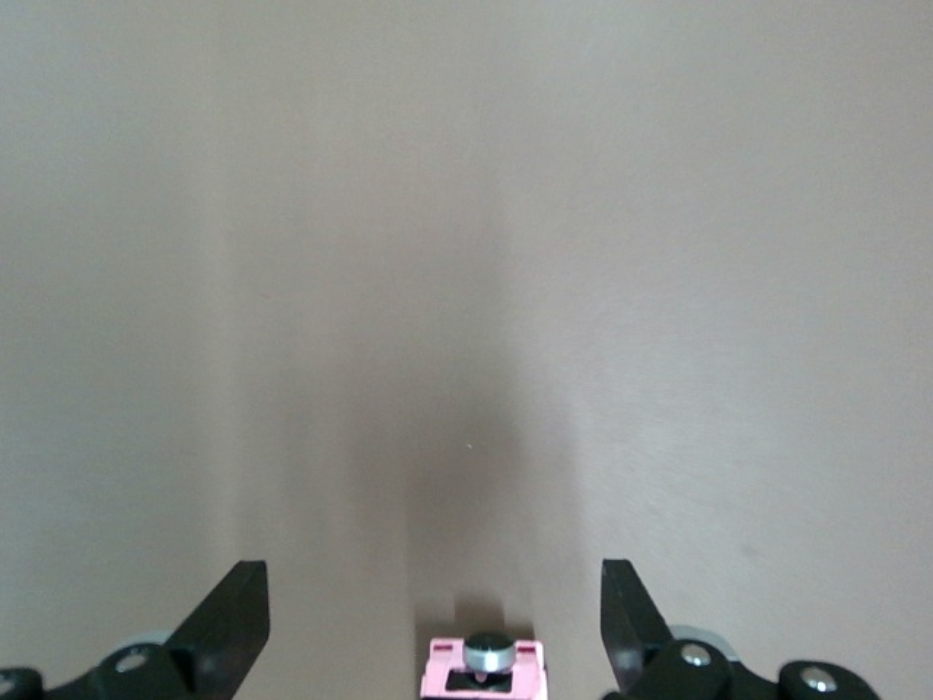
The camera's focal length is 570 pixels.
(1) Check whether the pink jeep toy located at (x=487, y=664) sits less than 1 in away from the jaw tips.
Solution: No.
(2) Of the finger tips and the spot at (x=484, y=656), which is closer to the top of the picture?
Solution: The finger tips.
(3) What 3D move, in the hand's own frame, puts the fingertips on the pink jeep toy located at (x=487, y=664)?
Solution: Right 0.7 in / down 2.4 in / forward 1.8 in.
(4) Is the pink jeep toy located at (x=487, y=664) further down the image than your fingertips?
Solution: Yes.
